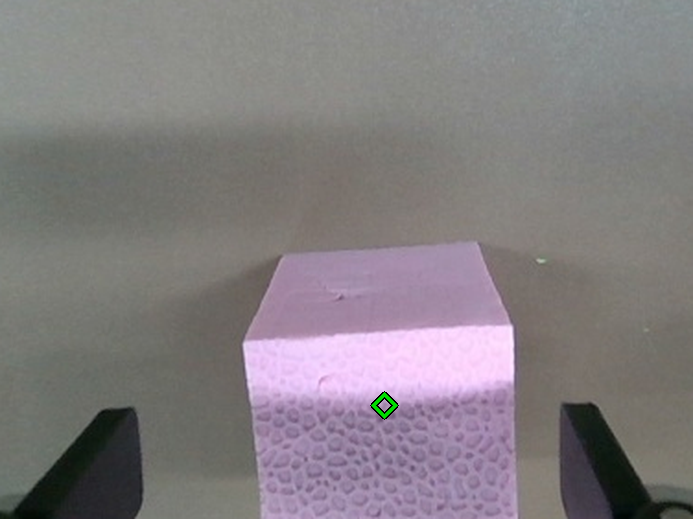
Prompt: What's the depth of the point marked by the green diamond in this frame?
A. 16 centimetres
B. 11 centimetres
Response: A.

